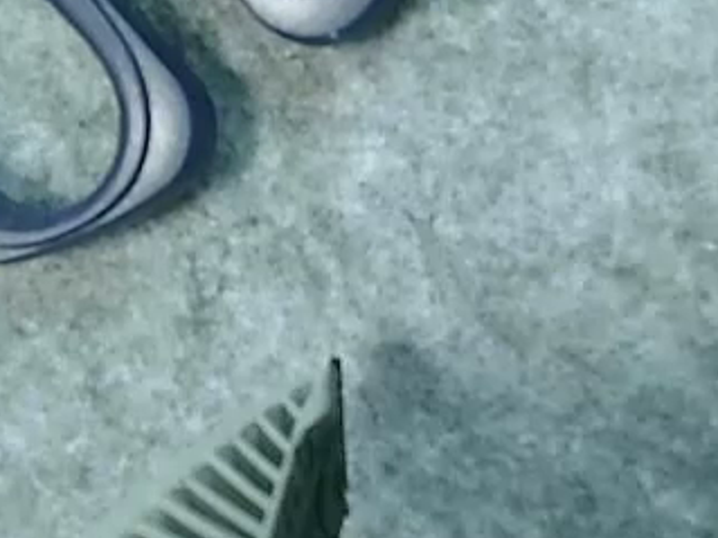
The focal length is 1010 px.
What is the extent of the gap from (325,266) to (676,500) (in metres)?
0.049

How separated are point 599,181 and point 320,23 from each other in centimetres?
3.5

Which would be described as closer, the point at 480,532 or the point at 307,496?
the point at 307,496

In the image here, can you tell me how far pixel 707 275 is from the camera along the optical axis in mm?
111

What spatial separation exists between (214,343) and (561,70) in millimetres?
52

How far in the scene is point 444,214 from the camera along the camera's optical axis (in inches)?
4.57

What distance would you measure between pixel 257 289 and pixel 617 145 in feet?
0.149

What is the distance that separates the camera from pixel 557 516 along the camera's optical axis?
0.395 feet

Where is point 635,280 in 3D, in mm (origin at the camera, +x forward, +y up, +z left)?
(113, -1, -31)

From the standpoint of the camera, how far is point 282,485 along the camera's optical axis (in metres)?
0.096

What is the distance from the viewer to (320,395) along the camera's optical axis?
108 mm

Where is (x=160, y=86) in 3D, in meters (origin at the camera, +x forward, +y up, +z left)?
(0.110, 0.020, 0.021)

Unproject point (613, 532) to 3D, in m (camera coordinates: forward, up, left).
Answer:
(0.119, -0.031, -0.030)

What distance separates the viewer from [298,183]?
4.69 inches

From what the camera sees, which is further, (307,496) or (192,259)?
(192,259)

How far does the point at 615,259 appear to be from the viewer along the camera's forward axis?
113 millimetres

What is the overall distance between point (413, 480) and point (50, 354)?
4.7 centimetres

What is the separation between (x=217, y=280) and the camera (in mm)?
124

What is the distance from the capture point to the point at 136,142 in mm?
111
